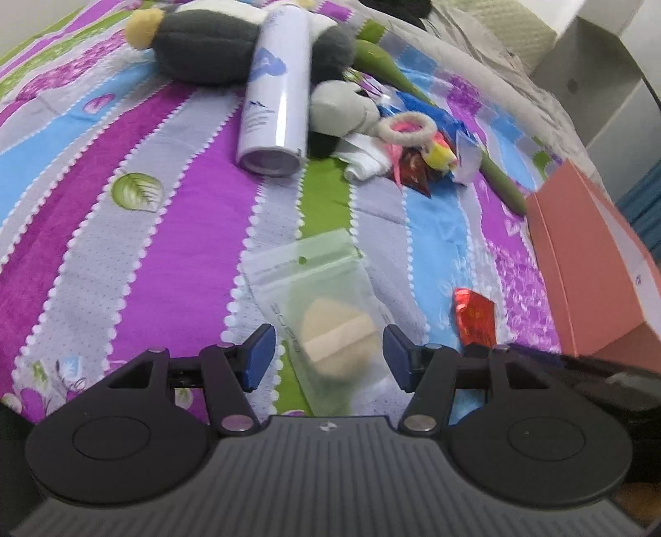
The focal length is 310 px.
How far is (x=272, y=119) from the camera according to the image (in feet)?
0.76

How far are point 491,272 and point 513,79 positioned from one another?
37.12 inches

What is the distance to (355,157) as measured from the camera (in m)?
0.30

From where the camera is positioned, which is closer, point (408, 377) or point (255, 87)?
point (408, 377)

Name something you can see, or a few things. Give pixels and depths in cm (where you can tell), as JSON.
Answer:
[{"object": "clear green-tinted zip bag", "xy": [320, 306]}, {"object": "beige powder puff", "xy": [337, 333], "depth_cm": 19.5}]

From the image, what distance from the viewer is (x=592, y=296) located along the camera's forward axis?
0.790 feet

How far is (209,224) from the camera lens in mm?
200

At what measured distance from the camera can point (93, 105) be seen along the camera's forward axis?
23.5cm

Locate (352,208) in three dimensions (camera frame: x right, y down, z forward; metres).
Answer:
(0.020, -0.046, 0.277)

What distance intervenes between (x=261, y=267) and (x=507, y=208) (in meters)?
0.38

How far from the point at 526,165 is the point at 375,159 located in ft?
1.47

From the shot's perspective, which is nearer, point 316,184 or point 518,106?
point 316,184

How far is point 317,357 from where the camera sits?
18.2cm

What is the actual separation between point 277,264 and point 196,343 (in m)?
0.07

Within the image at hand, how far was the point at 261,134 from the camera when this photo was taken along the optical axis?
230mm

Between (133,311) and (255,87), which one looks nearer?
(133,311)

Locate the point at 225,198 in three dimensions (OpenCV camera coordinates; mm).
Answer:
(-77, -46, 218)

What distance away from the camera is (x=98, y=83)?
0.854 ft
